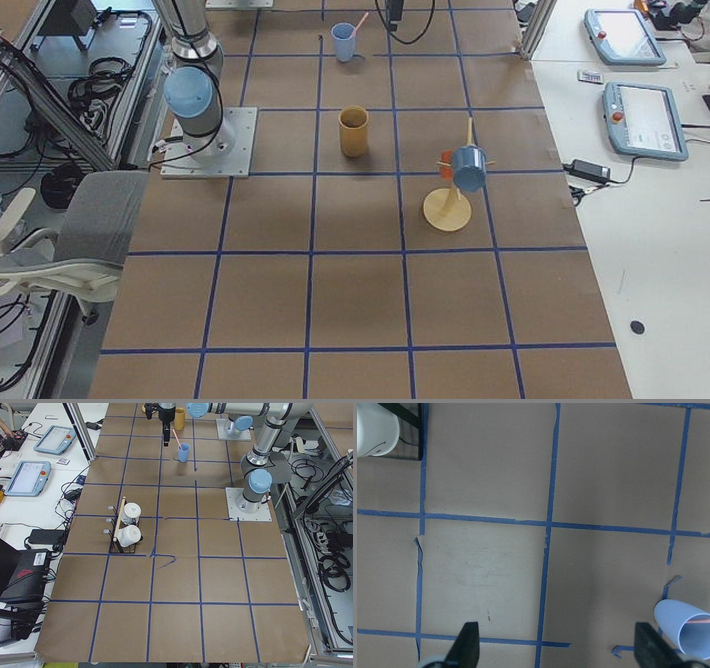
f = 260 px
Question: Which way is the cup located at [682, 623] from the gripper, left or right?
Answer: Right

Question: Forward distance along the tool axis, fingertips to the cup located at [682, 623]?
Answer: About 0.234 metres

